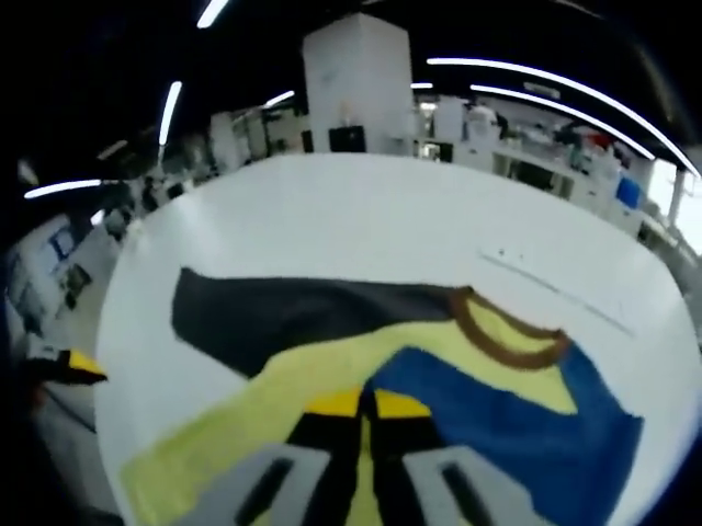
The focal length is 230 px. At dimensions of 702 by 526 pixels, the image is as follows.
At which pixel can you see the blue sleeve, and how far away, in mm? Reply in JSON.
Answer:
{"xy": [516, 422], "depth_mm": 121}

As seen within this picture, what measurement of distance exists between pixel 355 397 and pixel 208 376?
169mm

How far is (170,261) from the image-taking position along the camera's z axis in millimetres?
360

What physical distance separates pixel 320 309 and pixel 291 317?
0.103 ft

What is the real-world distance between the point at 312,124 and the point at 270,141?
288.5 centimetres

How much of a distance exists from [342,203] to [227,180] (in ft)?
3.117

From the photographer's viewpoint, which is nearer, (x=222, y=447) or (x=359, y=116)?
(x=222, y=447)

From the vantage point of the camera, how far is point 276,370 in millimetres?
170

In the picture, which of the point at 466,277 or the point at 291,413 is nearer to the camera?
the point at 291,413

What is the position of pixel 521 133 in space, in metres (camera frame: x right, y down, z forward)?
(3.664, -3.500, 3.466)

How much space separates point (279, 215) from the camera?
456mm

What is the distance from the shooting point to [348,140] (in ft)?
6.830

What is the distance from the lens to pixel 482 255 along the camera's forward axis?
0.296 m

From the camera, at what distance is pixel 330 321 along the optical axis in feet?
0.713

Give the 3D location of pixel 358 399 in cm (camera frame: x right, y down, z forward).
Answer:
(-0.2, 5.2, 9.6)

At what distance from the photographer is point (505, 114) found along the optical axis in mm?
3733

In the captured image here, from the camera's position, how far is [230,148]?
3.783m

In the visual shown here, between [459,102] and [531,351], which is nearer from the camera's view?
[531,351]
